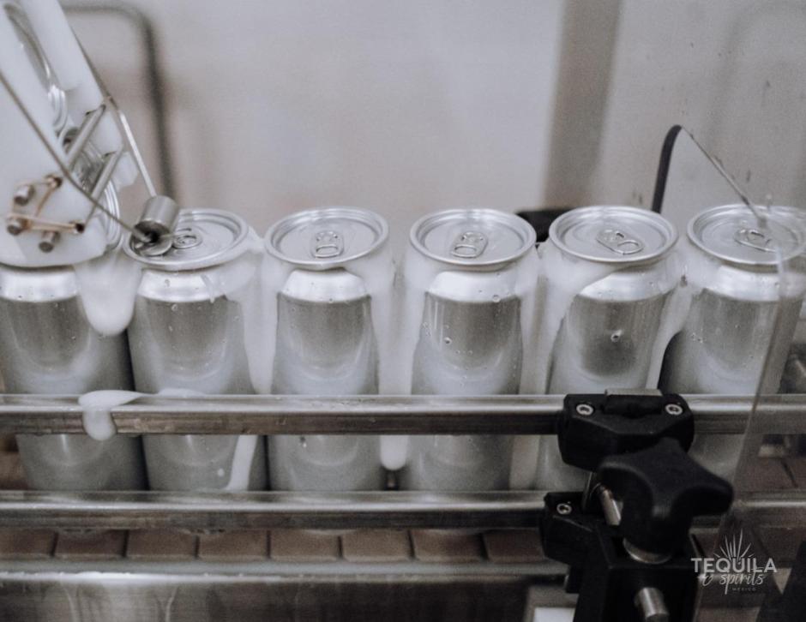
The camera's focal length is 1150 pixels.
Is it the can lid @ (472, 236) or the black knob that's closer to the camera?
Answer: the black knob
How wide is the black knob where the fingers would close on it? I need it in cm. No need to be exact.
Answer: 5 centimetres
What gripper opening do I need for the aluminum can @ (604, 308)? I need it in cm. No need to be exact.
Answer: 5 centimetres
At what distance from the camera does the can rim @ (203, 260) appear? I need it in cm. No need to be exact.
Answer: 49 centimetres
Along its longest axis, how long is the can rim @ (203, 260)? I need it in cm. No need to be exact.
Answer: 5 centimetres
